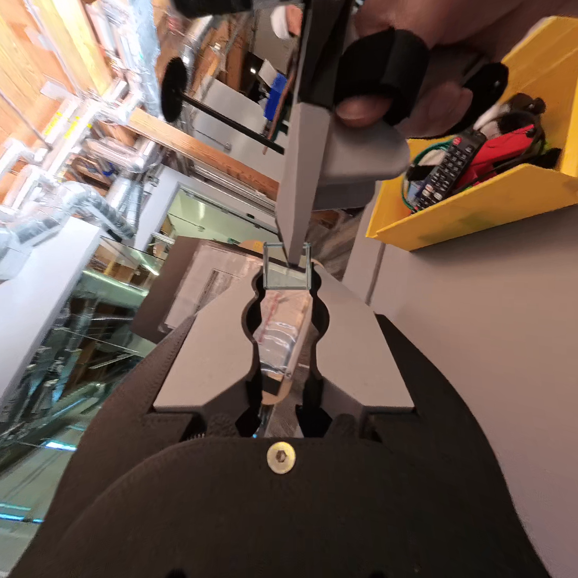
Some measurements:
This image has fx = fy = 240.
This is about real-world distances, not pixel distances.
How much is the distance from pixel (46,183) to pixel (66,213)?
0.3 meters
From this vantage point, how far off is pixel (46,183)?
2.2 meters
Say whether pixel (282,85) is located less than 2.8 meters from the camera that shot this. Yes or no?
yes
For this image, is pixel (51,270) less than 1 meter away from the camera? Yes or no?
no
